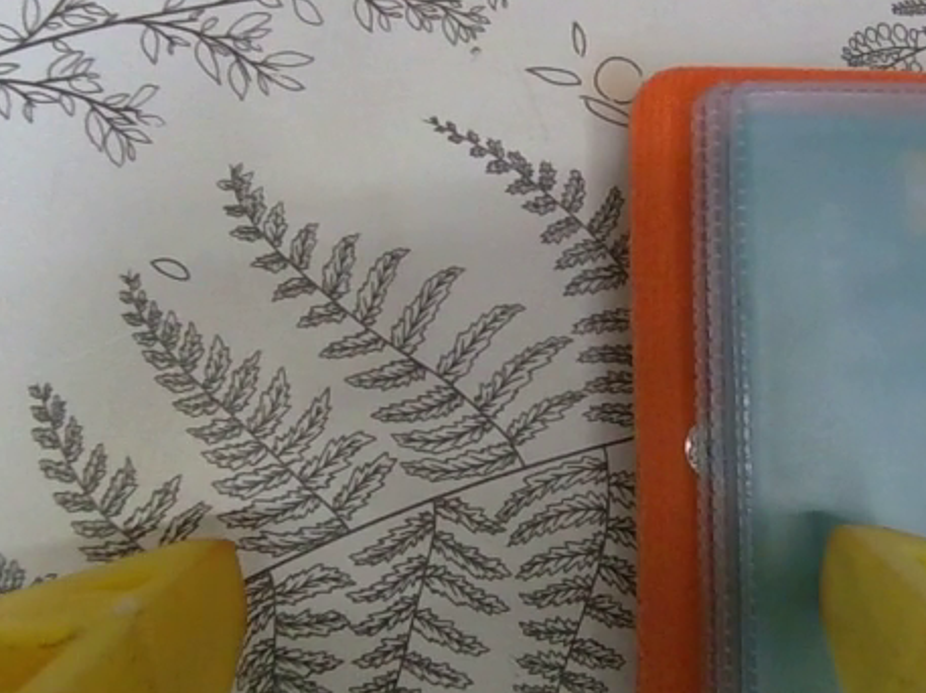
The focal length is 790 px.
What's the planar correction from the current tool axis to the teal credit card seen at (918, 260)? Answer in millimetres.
51 millimetres right, 29 millimetres up

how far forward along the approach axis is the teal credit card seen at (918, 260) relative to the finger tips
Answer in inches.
1.0 inches

